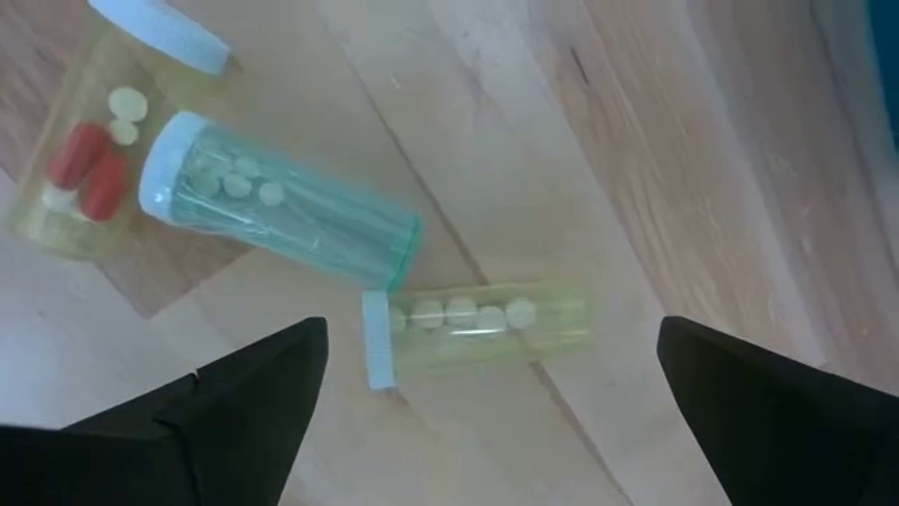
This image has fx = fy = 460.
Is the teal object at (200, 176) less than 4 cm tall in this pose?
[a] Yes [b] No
a
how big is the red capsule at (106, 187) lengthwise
2 cm
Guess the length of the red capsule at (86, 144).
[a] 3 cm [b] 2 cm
b
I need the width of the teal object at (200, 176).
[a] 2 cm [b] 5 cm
a
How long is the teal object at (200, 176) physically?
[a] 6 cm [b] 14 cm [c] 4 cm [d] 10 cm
a
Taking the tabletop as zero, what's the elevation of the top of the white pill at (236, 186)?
2 cm
